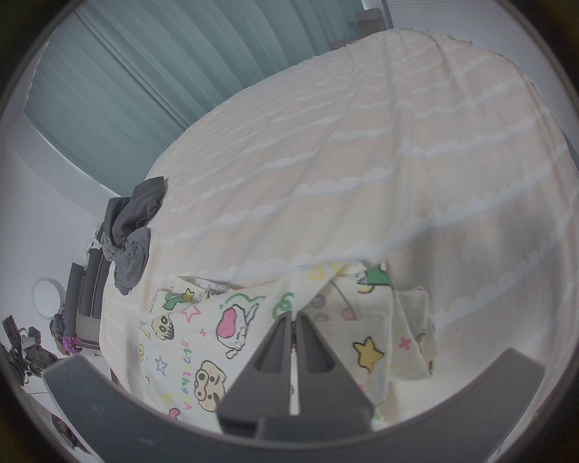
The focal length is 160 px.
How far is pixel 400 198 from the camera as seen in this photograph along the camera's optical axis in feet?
0.406

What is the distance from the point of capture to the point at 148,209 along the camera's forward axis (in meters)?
0.374

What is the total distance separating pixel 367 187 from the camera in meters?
0.145

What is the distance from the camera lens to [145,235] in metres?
0.331

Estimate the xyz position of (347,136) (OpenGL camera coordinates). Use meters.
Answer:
(0.079, 0.129, -0.184)

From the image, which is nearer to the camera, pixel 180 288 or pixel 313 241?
pixel 313 241

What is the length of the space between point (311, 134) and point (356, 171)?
113 millimetres

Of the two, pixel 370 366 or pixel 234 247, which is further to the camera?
pixel 234 247

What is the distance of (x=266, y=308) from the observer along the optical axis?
0.096 metres

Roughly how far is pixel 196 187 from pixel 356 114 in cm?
34.9

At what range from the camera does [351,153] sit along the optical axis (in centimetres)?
17.0

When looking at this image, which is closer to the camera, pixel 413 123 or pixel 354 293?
pixel 354 293

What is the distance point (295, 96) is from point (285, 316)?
474mm

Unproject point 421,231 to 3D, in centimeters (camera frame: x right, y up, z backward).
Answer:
(10.9, 0.0, -10.5)

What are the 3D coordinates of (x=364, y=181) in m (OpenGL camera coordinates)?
(0.079, 0.053, -0.149)

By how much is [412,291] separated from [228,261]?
18.5cm

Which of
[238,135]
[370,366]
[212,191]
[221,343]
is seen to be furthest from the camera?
[238,135]

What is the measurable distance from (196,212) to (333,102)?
340 millimetres

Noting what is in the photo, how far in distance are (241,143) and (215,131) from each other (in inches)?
11.63

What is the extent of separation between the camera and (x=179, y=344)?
11.6 cm

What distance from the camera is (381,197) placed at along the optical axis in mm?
135

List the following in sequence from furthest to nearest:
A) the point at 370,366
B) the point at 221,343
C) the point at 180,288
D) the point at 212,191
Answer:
the point at 212,191 > the point at 180,288 > the point at 221,343 > the point at 370,366

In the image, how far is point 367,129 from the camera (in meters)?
0.176
